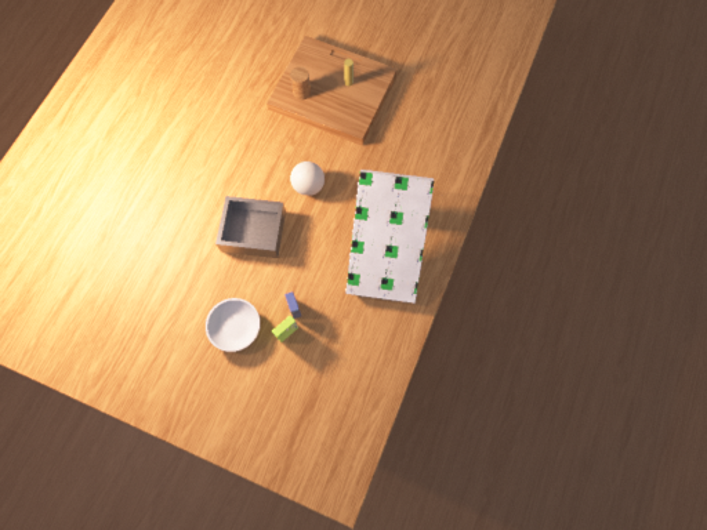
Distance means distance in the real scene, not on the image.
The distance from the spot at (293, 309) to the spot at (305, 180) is 10.0 in.
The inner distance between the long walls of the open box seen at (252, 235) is 3.3 in.
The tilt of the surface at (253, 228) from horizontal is 0 deg.
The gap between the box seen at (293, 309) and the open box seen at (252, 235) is 3.5 in.
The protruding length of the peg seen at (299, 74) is 2.3 in.
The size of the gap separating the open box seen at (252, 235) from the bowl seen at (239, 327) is 3.7 in.
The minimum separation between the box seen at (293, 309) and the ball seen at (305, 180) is 8.0 in.
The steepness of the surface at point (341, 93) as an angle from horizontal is 1 deg.
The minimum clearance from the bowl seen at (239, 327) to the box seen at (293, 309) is 2.3 in.
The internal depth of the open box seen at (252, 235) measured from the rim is 1.4 in.
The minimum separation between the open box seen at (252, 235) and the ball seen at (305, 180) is 1.5 in.
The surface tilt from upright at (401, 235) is 54 deg.
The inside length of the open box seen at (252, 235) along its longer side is 3.8 in.
